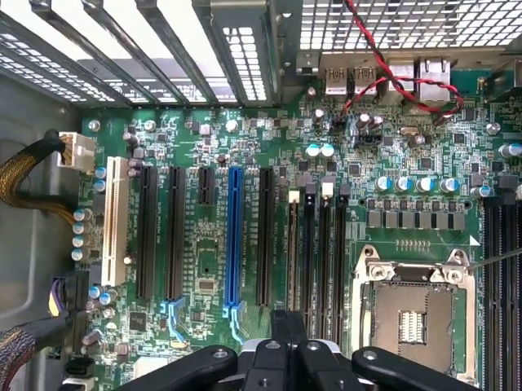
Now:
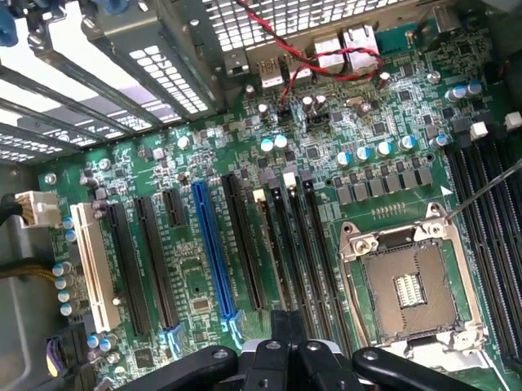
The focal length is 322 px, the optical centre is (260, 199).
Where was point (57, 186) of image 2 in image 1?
[98, 135]
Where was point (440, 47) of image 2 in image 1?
[507, 101]
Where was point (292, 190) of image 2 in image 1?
[326, 200]
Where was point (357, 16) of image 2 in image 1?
[440, 50]
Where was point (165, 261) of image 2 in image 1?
[184, 235]
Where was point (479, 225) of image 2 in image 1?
[498, 283]
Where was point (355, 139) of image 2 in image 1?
[399, 167]
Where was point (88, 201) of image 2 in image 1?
[125, 157]
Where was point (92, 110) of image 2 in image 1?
[159, 70]
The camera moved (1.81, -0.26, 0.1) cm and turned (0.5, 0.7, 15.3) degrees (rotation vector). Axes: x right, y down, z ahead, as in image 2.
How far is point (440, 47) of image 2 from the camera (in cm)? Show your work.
In image 1: (507, 101)
Lens distortion: small
Without the rotation = (507, 101) rotated by (-0.5, -0.7, -15.3) degrees = (466, 44)
Disparity in x = 466 − 440 = 26 px
Pixels from centre = 466 − 260 = 206 px
Depth = (focal length × move right − pixels from centre × move ahead) ÷ disparity = (322 × 1.81 − 206 × 0.1) ÷ 26 = (582.82 − 20.6) ÷ 26 = 562.22 ÷ 26 = 21.6 cm
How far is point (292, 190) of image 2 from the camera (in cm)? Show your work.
In image 1: (326, 200)
Lens distortion: small
Without the rotation = (326, 200) rotated by (-0.5, -0.7, -15.3) degrees = (320, 186)
Disparity in x = 320 − 292 = 28 px
Pixels from centre = 320 − 260 = 60 px
Depth = (focal length × move right − pixels from centre × move ahead) ÷ disparity = (322 × 1.81 − 60 × 0.1) ÷ 28 = (582.82 − 6) ÷ 28 = 576.82 ÷ 28 = 20.6 cm
